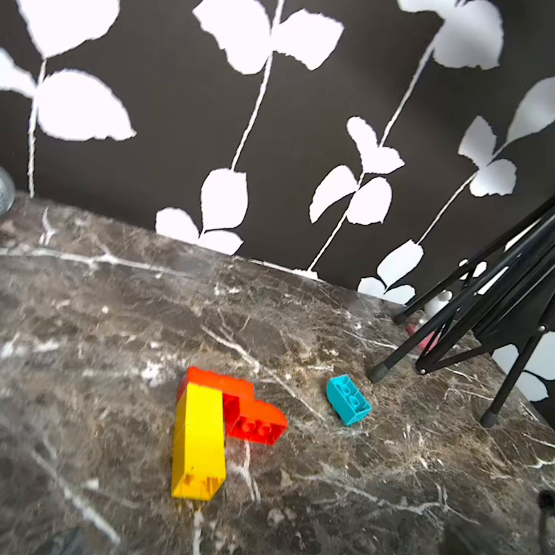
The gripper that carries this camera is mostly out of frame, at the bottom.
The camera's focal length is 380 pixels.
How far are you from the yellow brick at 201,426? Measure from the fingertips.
roughly 0.210 m
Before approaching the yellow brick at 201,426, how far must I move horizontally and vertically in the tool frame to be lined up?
left by 0.044 m, down by 0.113 m
